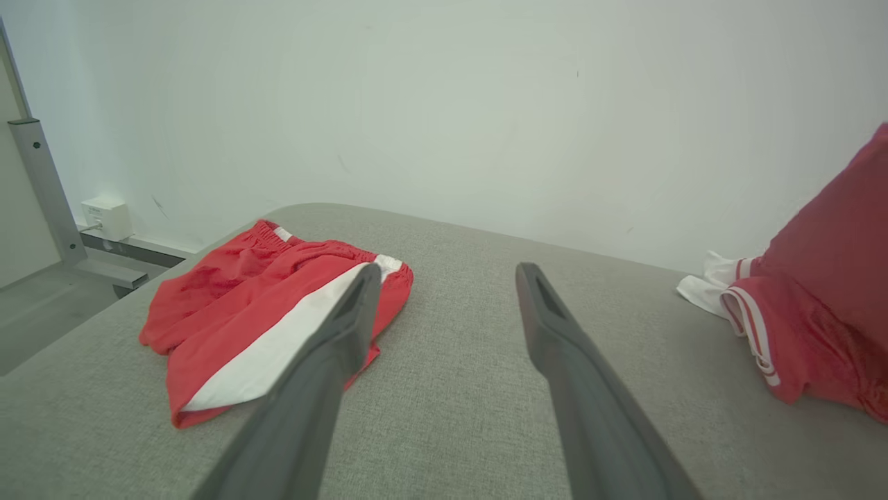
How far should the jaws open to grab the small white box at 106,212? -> approx. 10.1 cm
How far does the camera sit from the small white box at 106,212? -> approx. 76.8 cm
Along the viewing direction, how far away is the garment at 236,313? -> approx. 24.0 cm
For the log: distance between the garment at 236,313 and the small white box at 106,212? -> approx. 86.0 cm
